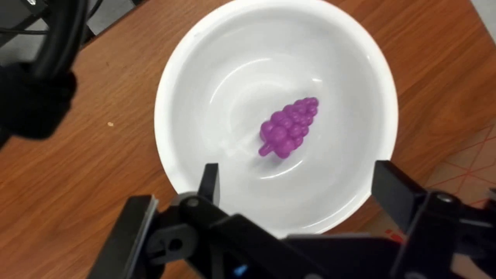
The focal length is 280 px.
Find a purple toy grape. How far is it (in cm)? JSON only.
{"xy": [288, 126], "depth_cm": 27.2}
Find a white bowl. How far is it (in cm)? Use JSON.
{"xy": [193, 77], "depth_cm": 25.0}
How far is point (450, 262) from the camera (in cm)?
7.5
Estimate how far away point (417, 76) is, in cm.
32.3
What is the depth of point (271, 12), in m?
0.233
